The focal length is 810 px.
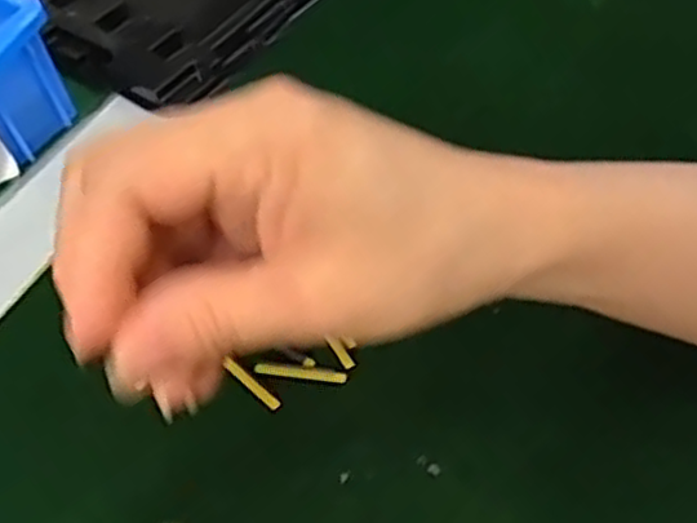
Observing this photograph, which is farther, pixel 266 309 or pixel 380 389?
pixel 380 389

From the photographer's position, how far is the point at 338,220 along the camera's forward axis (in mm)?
196

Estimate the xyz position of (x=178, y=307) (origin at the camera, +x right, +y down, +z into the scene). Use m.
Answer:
(-0.041, 0.011, 0.206)

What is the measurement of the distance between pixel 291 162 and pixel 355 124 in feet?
0.067

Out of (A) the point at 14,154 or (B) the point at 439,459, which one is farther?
(A) the point at 14,154

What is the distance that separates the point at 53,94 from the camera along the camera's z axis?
378mm

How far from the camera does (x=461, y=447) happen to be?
28.0cm

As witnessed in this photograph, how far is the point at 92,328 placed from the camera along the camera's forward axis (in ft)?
0.653

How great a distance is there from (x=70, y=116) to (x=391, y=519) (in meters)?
0.237

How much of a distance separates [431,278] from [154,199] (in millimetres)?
68

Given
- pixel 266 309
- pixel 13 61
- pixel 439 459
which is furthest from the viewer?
pixel 13 61

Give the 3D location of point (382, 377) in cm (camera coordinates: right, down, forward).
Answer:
(1.3, 4.2, 30.0)

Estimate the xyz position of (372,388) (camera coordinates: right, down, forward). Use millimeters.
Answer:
(9, 46, 299)

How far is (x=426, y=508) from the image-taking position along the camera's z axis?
27.4 centimetres

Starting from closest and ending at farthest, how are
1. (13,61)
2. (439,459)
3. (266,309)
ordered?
1. (266,309)
2. (439,459)
3. (13,61)

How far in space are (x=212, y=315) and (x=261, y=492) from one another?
10.1 centimetres

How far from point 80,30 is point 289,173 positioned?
274 millimetres

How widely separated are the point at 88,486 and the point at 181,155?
147 mm

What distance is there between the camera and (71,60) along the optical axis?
0.419 meters

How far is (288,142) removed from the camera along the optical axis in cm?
19.1

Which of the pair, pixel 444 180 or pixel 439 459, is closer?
pixel 444 180

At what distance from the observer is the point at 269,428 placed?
0.297 meters

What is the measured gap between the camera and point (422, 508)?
0.274 m
